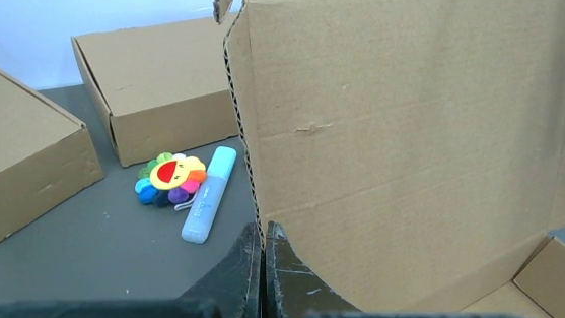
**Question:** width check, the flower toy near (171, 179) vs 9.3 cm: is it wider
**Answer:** no

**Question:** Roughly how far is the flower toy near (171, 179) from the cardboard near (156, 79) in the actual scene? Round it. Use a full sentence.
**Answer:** The distance of the flower toy near (171, 179) from the cardboard near (156, 79) is about 12 cm.

